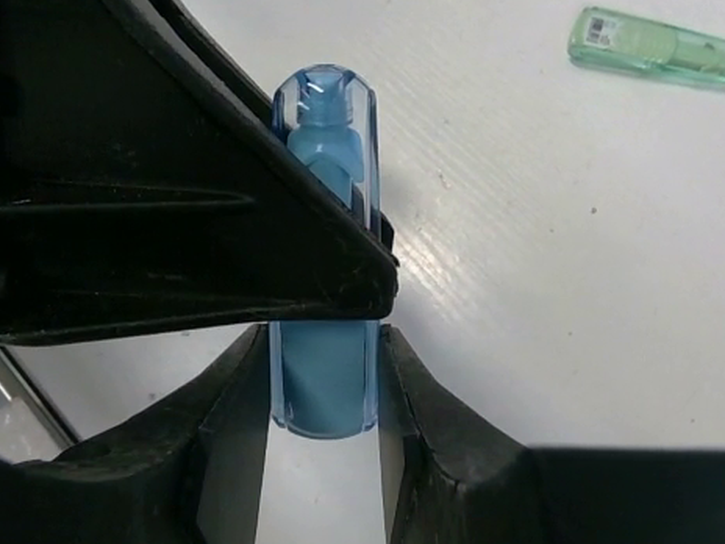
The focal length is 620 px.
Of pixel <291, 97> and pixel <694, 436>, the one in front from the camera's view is pixel <291, 97>.
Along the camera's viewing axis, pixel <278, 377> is 0.14 metres out.
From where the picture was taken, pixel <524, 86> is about 0.32 metres away.
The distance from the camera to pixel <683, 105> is 0.31 metres.
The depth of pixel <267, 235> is 0.11 metres.
